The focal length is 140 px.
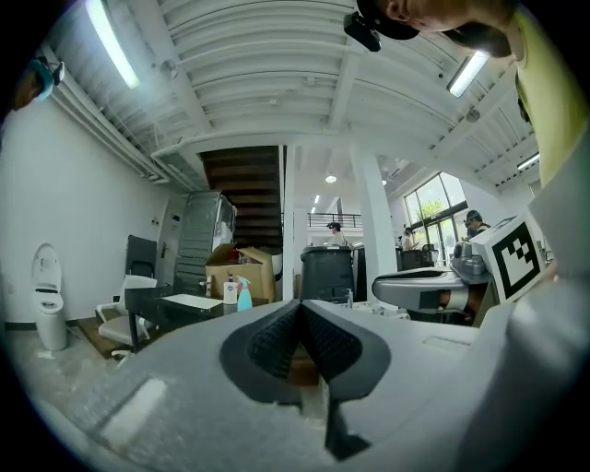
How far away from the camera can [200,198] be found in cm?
149.0

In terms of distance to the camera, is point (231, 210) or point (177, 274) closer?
point (177, 274)

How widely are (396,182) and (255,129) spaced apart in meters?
7.506

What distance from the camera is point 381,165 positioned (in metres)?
5.213

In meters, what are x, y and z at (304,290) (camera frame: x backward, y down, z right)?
(-1.450, 0.622, 0.082)

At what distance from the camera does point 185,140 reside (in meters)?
1.376

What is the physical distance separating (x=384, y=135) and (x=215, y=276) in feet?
8.888

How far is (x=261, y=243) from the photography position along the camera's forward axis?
3094 millimetres

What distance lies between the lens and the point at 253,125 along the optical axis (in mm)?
1439

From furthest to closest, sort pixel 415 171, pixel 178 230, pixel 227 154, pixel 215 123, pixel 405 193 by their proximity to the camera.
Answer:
pixel 405 193 → pixel 415 171 → pixel 178 230 → pixel 227 154 → pixel 215 123

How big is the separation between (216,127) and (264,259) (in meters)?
1.855

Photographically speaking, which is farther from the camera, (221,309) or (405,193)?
(405,193)

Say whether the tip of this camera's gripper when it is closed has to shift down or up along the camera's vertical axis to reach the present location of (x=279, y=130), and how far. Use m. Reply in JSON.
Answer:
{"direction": "up", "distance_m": 1.293}

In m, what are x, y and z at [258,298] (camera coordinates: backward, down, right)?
(-1.042, 0.520, -0.310)

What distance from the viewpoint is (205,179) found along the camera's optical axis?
2.253 metres

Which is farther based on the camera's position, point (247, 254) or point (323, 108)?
point (323, 108)

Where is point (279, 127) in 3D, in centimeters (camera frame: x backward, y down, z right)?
(-143.9, -128.6, -21.0)

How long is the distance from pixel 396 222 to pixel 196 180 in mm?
9097

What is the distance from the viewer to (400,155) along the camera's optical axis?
1531mm

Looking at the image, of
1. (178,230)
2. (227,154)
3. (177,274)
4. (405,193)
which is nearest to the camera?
(177,274)

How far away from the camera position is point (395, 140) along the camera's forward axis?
1573mm

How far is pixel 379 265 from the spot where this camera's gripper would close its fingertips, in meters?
1.268

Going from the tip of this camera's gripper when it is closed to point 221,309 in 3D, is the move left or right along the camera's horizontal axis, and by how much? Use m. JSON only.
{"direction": "left", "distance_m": 0.453}

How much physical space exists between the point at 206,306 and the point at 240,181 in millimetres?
2096

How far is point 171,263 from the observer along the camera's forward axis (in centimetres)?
247.1

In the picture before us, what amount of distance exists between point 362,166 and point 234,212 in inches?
70.98

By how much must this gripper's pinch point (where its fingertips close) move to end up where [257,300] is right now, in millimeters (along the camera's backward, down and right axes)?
(-868, 458, -308)
